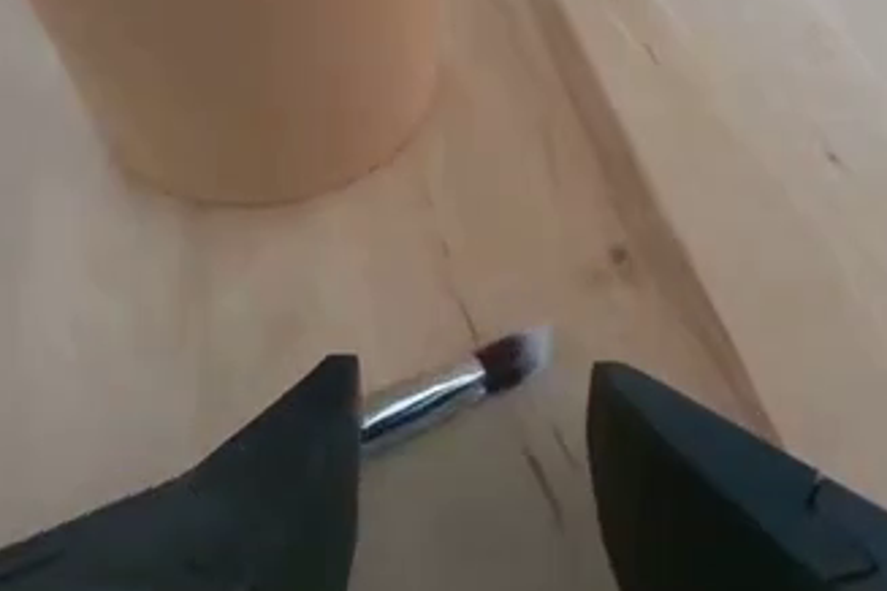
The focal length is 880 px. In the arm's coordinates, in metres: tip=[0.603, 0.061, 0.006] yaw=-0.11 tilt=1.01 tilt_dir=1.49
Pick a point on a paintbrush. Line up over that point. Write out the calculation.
Paintbrush: pixel (427, 399)
Where the gripper would land: (489, 461)
Gap right in the image ≈ -0.008 m
Gap up in the image ≈ 0.008 m
Image right, in the arm's axes = (cos(yaw), sin(yaw)) = (cos(-0.11), sin(-0.11)) = (0.994, -0.110)
Image up, in the arm's axes = (-sin(yaw), cos(yaw)) = (0.110, 0.994)
Move = gap right × image right + gap up × image up = -0.008 × (0.994, -0.110) + 0.008 × (0.110, 0.994) = (-0.007, 0.009) m
Target = tip + move = (0.603, 0.061) + (-0.007, 0.009) = (0.596, 0.070) m
Distance to move = √((-0.007)² + 0.009²) = 0.011 m
Lined up already (within 0.02 m)? 0.011 < 0.02, so yes
